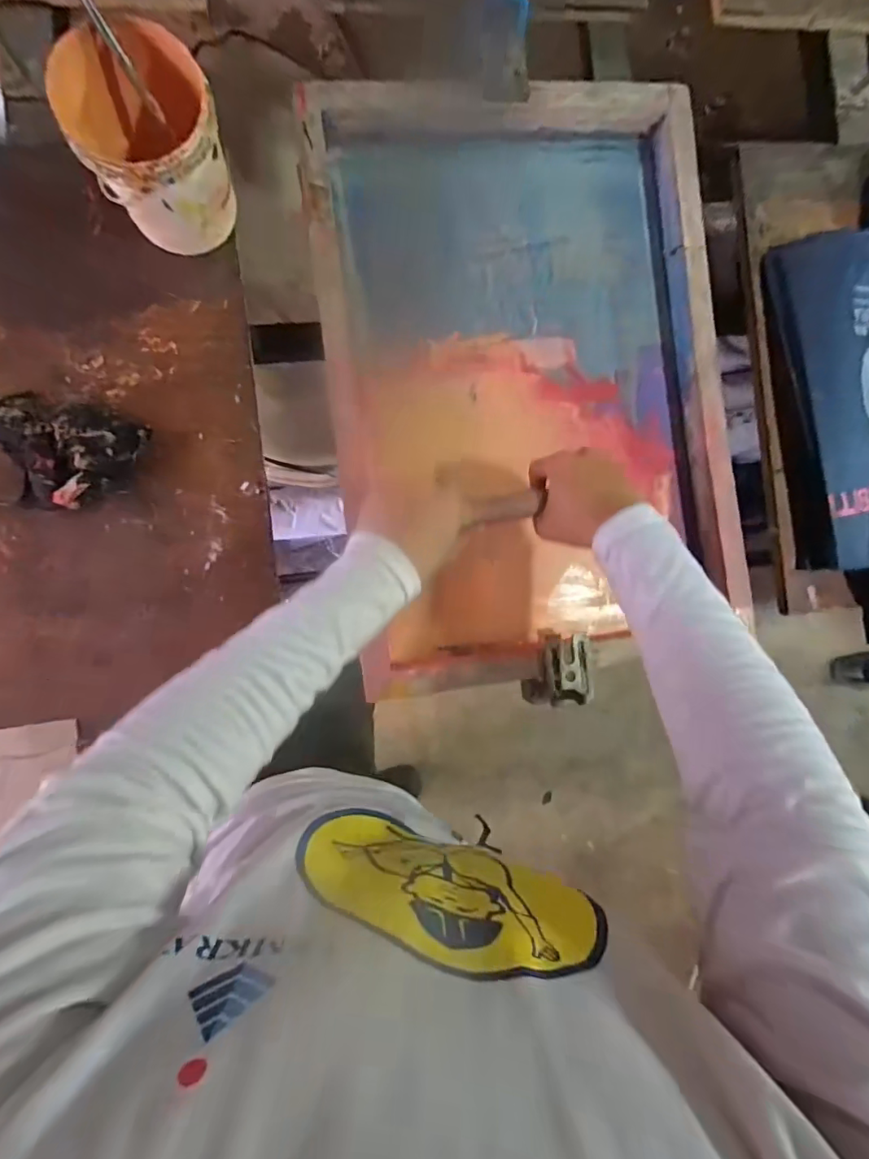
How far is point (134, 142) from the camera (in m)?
0.406
